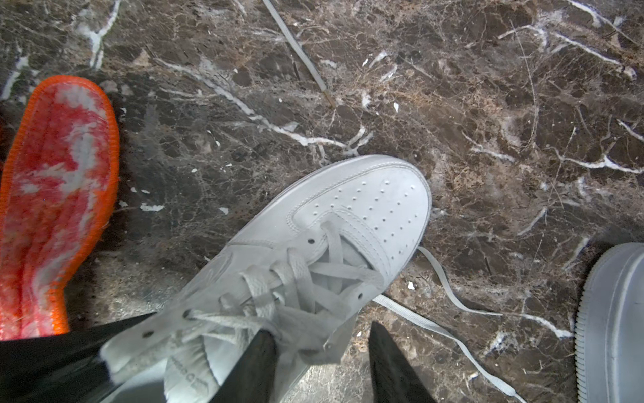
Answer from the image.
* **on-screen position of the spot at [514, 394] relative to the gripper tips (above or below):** below
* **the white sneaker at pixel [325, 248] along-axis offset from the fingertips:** 4.2 cm
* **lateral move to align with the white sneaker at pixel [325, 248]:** 0.3 cm to the right
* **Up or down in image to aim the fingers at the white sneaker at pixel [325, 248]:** up
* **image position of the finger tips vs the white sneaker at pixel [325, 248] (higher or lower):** lower
